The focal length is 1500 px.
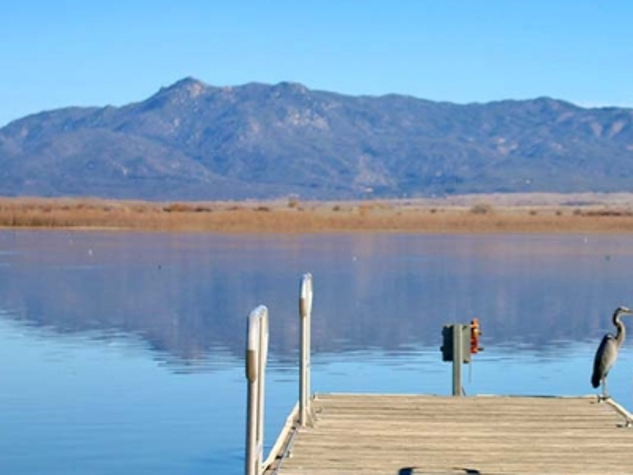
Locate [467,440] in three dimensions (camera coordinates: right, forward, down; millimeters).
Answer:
(1314, 13057, 1773)

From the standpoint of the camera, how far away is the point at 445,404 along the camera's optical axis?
1539 centimetres

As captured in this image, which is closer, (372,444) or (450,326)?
(372,444)

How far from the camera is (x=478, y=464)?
11.8 metres

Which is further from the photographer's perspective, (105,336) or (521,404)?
(105,336)

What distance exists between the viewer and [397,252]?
193 ft

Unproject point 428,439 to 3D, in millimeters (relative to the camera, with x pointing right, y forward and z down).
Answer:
(973, 13112, 1763)

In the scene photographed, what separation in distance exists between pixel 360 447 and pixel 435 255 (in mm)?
44338

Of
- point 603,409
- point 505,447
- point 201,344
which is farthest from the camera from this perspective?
point 201,344

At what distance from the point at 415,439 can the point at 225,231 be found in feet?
218

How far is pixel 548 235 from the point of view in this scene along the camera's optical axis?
259 feet

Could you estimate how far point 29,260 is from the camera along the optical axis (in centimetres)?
5135

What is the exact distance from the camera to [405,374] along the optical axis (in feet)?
71.2

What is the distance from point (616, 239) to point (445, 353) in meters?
56.6

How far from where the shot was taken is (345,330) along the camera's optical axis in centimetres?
2826

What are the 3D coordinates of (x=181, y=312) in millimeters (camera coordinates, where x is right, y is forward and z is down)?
(-2822, 31996, 1579)

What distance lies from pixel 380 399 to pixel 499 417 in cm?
147

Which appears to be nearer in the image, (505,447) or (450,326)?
(505,447)

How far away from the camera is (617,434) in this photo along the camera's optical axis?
1350 cm

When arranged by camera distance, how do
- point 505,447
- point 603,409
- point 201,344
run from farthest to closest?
point 201,344, point 603,409, point 505,447

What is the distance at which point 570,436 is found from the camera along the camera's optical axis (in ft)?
44.1

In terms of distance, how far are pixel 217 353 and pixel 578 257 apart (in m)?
32.0

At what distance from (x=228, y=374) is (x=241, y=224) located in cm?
5641
